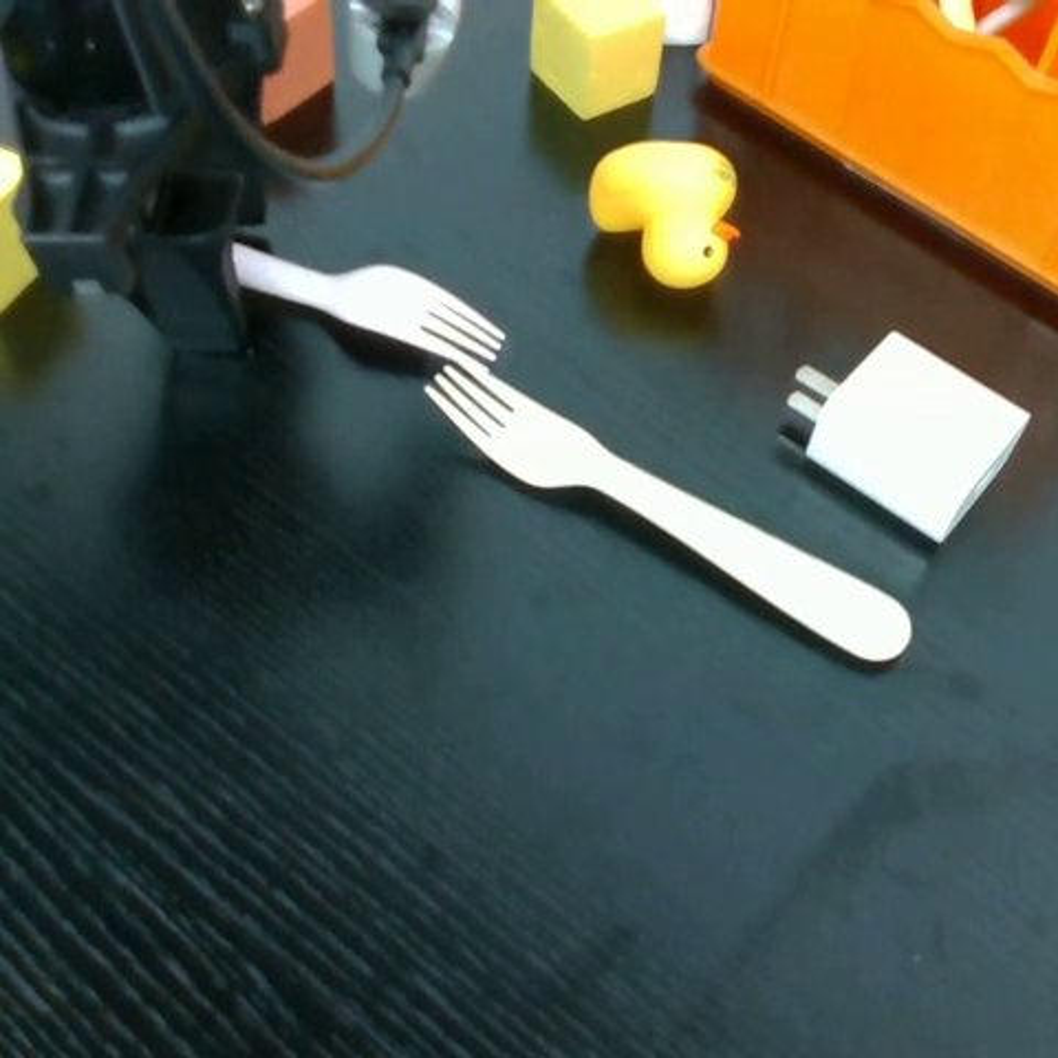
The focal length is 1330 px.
Starting at the duck at (x=664, y=188) in the picture, which direction, right or left, leads horizontally to the pale handle at (x=865, y=622)?
Answer: right
Tallying items from right to left across the image, does the pale handle at (x=865, y=622) get tallied before the fork at (x=525, y=439)?
Answer: yes
Suppose a toss meant for the duck at (x=664, y=188) hit the white charger at (x=909, y=430) instead. Did it go wide to the right or left of the target, as seen by the camera?
Answer: right
In a horizontally flipped copy of this photo, which side would the white charger at (x=909, y=430) be on compared with the fork at (x=525, y=439), right or left?
Answer: left
